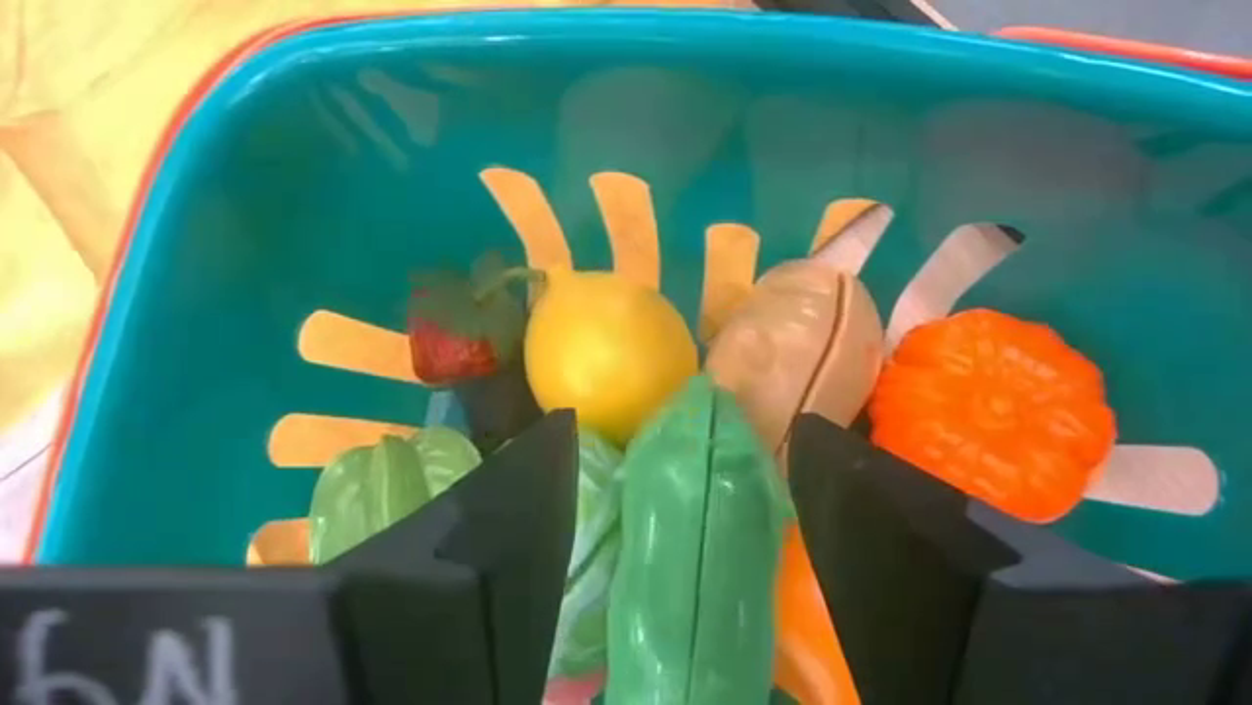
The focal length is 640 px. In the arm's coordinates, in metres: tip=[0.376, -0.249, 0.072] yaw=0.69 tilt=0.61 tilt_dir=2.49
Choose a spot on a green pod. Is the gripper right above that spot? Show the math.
Green pod: pixel (699, 512)
Where the gripper would land: (686, 459)
Error right in the image ≈ 0.002 m
Error up in the image ≈ -0.010 m
Image right, in the arm's axes = (cos(yaw), sin(yaw)) = (cos(0.69), sin(0.69)) = (0.771, 0.637)
Image up, in the arm's axes = (-sin(yaw), cos(yaw)) = (-0.637, 0.771)
Move = error right × image right + error up × image up = 0.002 × (0.771, 0.637) + (-0.010) × (-0.637, 0.771) = (0.008, -0.006) m
Goal = tip + move = (0.376, -0.249) + (0.008, -0.006) = (0.384, -0.255) m
Distance to move = √(0.008² + (-0.006)²) = 0.010 m
Lined up (within 0.02 m)? 0.010 < 0.02, so yes
